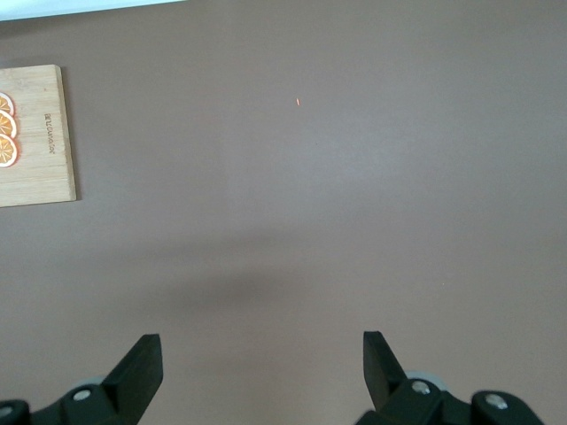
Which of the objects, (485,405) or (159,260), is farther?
(159,260)

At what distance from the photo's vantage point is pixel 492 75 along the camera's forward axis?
583mm

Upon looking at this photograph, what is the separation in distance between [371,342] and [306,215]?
0.47m

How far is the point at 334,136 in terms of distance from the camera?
59.8cm

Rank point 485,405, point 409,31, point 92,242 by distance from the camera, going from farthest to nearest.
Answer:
point 92,242 > point 409,31 > point 485,405

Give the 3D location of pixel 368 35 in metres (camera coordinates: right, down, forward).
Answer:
(0.141, -0.306, 0.585)

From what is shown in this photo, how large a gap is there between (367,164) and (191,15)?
1.315 ft

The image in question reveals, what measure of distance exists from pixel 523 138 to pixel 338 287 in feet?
1.35

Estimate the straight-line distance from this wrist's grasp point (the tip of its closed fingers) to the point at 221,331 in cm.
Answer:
49.9

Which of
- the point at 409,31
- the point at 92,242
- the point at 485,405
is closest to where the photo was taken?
the point at 485,405

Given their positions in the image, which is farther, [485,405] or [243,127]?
[243,127]

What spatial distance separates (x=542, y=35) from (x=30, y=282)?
1.01m

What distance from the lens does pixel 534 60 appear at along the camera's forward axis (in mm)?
578

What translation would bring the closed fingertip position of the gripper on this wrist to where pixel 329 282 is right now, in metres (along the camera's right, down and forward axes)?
(0.089, 0.062, 0.451)

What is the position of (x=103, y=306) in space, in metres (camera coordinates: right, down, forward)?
(-0.338, 0.172, 0.630)

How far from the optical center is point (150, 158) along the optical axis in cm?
61.0

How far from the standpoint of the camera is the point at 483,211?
23.54 inches

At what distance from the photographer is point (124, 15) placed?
59.6cm

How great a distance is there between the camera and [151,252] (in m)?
0.62

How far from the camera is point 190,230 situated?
61.6 cm

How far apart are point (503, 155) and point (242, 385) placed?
0.62 m

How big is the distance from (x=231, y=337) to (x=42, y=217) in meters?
0.41

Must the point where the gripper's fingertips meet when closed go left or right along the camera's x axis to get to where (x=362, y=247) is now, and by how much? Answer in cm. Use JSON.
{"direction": "right", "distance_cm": 14.8}

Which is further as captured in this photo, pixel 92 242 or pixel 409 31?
pixel 92 242

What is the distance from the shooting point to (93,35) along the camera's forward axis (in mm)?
599

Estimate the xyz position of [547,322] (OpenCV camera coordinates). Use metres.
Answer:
(0.469, 0.195, 0.607)

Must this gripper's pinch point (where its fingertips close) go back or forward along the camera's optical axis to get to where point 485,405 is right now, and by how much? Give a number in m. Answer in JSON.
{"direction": "back", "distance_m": 0.069}
